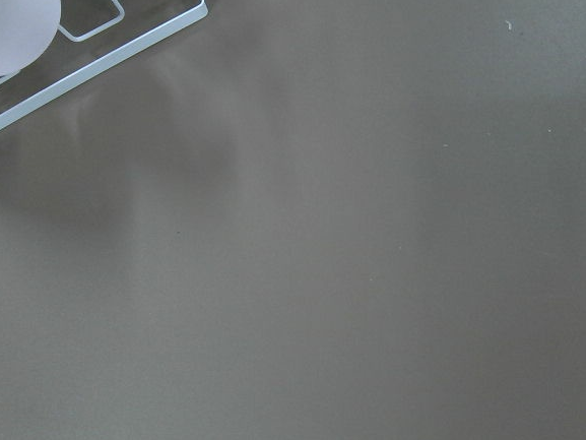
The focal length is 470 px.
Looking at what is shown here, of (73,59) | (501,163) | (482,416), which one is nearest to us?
(482,416)

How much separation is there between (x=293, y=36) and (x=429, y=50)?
0.103m

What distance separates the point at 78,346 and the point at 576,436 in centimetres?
34.1

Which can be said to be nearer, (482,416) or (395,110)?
(482,416)

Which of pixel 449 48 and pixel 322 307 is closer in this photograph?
pixel 322 307

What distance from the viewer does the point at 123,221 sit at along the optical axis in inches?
13.53

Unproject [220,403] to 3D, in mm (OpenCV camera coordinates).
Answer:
(-49, 125, 322)

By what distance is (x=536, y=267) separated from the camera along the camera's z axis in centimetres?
32.6

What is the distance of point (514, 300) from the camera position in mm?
323

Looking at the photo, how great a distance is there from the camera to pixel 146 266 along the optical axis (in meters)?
0.338

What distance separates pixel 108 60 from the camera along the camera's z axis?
0.355 m

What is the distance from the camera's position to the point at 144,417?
32.3 cm

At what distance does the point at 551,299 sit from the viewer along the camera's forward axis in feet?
1.058

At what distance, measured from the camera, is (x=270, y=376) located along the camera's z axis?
12.72 inches

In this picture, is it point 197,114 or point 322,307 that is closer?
point 322,307

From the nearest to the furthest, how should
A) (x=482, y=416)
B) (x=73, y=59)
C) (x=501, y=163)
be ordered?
(x=482, y=416)
(x=501, y=163)
(x=73, y=59)

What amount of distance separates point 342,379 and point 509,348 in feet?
0.373

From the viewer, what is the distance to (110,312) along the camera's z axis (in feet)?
1.096

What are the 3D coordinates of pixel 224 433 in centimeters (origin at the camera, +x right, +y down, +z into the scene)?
(-4.6, 14.4, 31.9)

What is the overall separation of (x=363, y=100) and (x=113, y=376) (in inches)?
10.47

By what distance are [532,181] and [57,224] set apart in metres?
0.344

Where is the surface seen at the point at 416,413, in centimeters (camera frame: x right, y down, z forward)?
(8.2, 12.8, 31.6)

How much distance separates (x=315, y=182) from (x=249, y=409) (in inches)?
6.43
